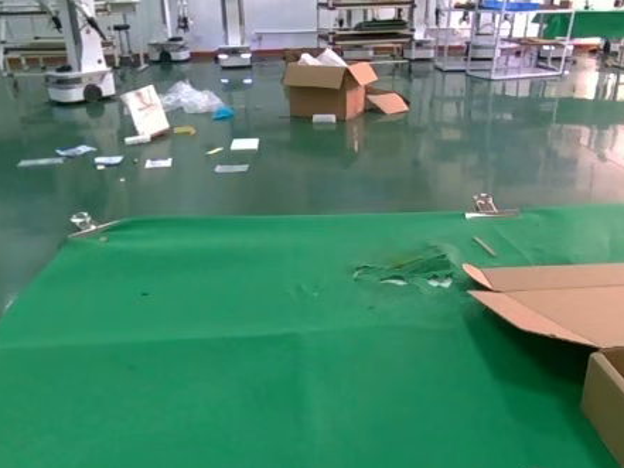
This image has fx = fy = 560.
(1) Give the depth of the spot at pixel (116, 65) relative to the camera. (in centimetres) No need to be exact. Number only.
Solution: 554
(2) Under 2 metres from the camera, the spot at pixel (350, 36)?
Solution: No
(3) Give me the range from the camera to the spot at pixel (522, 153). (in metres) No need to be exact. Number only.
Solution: 3.40
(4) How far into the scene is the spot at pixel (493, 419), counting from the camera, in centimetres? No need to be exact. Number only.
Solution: 40
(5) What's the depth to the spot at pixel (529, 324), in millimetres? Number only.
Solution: 459
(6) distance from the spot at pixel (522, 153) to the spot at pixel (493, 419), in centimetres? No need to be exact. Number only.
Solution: 328
